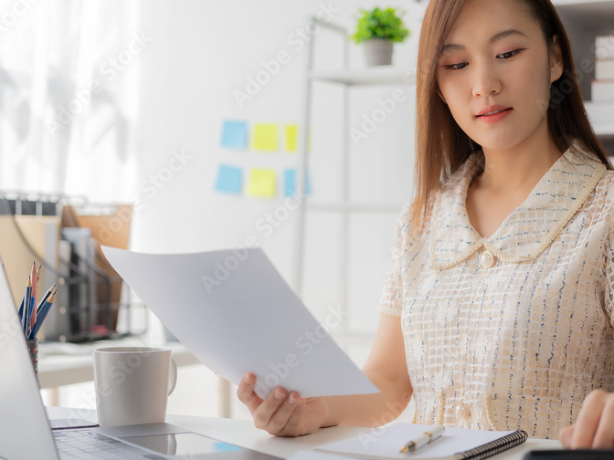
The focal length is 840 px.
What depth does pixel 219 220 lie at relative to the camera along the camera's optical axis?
119 inches

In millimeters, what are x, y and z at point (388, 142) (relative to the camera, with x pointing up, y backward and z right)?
(284, -2747, 267)

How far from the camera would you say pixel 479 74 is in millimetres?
1229

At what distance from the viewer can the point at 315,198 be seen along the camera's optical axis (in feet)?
9.38

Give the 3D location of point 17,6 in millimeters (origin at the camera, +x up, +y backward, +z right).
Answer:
(685, -2634, -886)

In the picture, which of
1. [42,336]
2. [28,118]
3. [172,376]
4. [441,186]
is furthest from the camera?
[28,118]

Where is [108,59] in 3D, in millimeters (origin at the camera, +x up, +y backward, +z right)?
(609, -3054, -709)

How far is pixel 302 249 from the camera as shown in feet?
8.91

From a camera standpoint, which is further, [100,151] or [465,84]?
[100,151]

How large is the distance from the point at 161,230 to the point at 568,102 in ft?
6.70

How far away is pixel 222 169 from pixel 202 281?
2.22 meters

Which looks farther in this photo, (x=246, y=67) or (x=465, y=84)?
(x=246, y=67)

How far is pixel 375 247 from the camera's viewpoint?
277cm

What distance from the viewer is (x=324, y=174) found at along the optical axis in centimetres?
284

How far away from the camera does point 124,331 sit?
97.3 inches

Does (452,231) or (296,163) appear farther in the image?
(296,163)

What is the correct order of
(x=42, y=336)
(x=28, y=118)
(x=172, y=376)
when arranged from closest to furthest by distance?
(x=172, y=376) < (x=42, y=336) < (x=28, y=118)

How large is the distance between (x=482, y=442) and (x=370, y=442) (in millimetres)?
111

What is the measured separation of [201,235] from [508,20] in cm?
197

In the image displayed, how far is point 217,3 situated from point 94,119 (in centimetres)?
61

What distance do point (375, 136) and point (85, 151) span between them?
39.4 inches

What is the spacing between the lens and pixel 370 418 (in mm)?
1207

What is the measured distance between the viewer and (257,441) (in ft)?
3.01
